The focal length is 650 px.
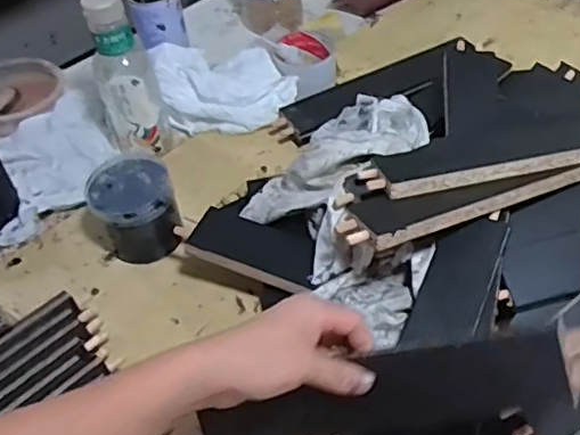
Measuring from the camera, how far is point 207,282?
2.217ft

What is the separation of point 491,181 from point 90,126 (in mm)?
540

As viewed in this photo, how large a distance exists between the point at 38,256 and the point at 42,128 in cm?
22.4

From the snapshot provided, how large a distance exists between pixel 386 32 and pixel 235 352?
2.227 feet

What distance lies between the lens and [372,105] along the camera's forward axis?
72.5 cm

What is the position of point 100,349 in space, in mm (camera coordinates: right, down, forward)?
(-167, 118, 607)

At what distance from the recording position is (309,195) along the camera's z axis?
2.144 ft

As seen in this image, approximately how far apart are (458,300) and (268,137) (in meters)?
0.37

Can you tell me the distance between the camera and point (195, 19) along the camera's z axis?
1.02 meters

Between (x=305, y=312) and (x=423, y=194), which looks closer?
(x=305, y=312)

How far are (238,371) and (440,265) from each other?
0.22m

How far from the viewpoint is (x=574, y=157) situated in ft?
1.92

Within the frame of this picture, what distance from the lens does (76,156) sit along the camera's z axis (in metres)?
0.82

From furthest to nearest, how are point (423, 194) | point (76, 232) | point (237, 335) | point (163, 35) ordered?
point (163, 35) > point (76, 232) > point (423, 194) > point (237, 335)

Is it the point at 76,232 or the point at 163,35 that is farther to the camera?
the point at 163,35

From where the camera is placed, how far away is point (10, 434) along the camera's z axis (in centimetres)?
37.0

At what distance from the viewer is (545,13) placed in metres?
0.95

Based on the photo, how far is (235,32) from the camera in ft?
3.35

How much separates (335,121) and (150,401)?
407 mm

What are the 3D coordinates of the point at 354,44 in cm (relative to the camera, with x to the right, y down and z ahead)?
(9.8, -25.3, 95.8)

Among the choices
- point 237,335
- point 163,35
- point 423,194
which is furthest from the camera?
point 163,35

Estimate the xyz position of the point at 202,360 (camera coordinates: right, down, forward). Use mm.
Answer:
(-53, 89, 414)

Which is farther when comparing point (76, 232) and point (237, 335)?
point (76, 232)
